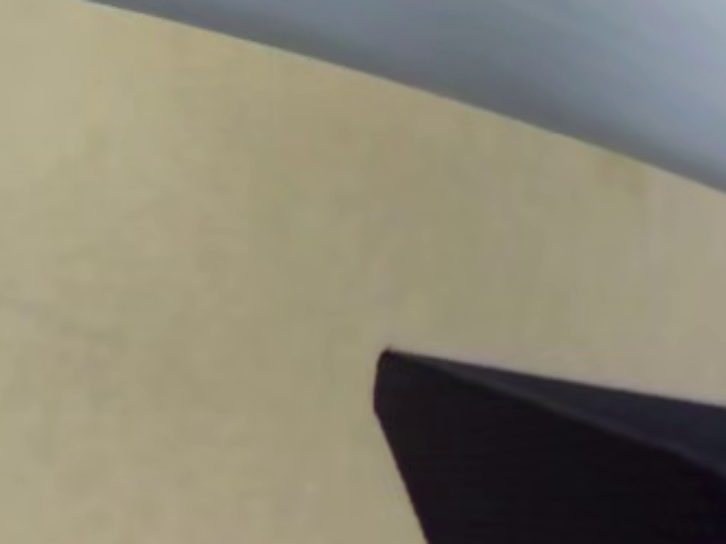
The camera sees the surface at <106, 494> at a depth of 0.274 metres.
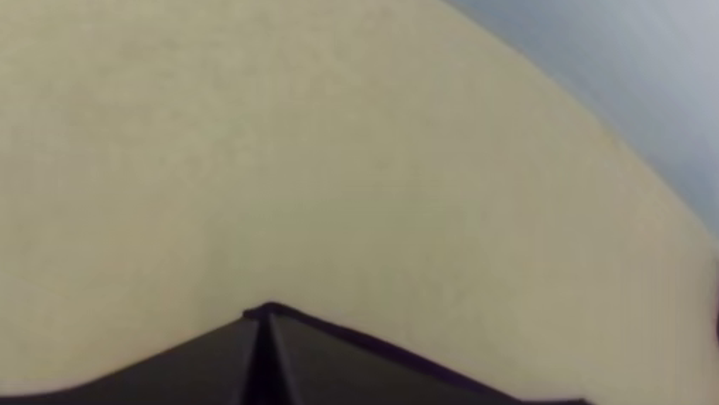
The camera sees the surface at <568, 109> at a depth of 0.454 metres.
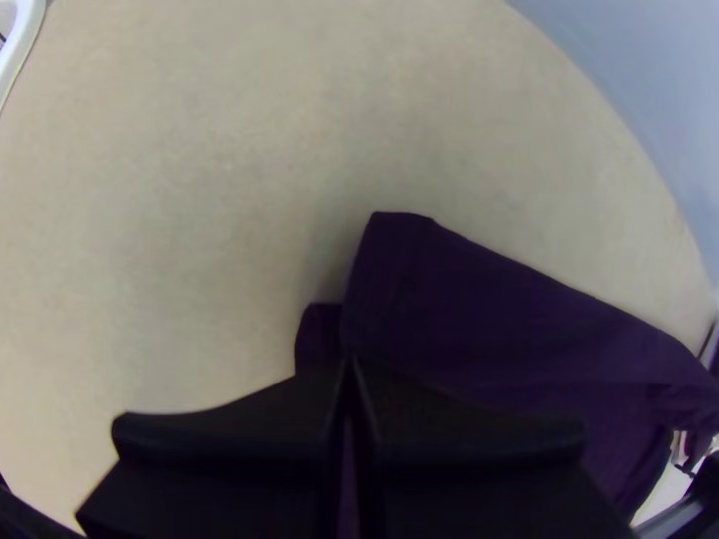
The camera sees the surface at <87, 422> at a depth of 0.138 metres.
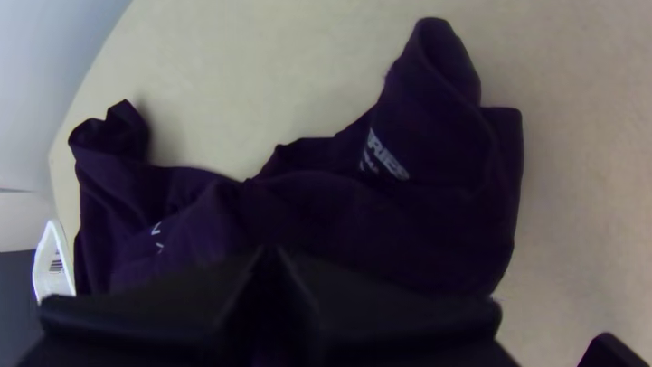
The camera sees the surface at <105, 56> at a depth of 0.326 metres.
